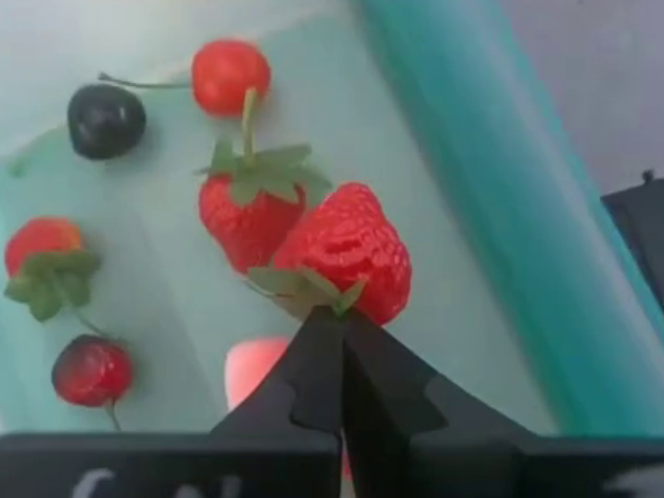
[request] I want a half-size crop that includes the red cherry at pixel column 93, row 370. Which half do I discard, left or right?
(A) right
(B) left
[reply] (A) right
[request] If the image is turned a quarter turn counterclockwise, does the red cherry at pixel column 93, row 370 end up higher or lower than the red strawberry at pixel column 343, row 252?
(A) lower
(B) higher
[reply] (A) lower
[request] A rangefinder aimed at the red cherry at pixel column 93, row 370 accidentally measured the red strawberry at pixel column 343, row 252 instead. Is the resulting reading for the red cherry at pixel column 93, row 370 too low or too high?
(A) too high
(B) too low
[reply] (B) too low
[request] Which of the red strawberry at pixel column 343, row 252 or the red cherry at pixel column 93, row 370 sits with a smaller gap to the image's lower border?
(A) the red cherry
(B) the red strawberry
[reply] (A) the red cherry
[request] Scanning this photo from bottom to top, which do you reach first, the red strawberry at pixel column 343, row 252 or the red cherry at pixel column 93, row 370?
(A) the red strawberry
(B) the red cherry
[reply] (B) the red cherry
